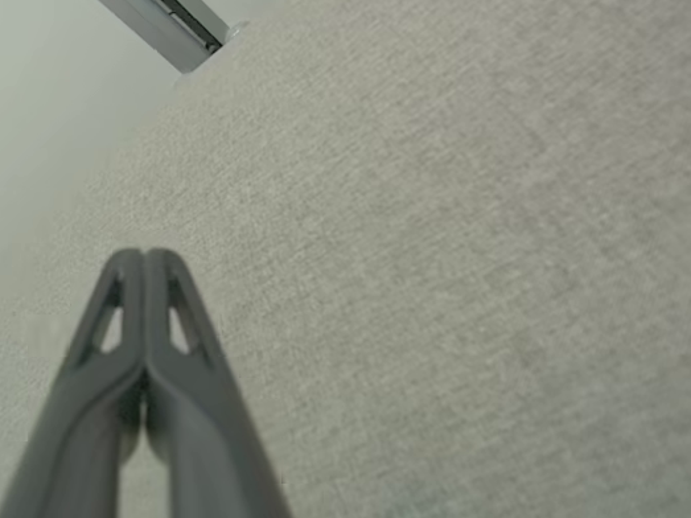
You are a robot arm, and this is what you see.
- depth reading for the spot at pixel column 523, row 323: 0.167 meters
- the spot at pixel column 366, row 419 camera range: 0.175 meters
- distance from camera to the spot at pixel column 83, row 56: 0.635 meters
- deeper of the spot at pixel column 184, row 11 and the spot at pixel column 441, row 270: The spot at pixel column 184, row 11
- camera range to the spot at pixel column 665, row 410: 0.145 meters
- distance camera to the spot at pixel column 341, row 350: 0.190 meters
